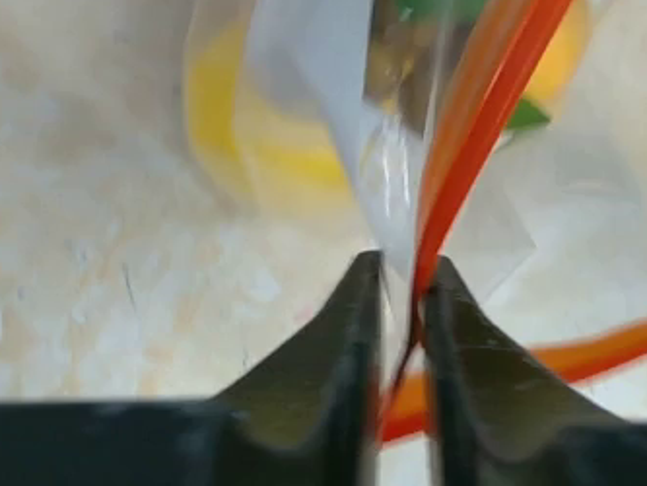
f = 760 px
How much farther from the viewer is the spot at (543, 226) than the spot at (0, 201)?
Roughly 0.065 meters
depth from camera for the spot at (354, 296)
Roughly 0.121 meters
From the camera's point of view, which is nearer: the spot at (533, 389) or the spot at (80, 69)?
The spot at (533, 389)
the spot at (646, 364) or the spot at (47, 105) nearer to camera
The spot at (47, 105)
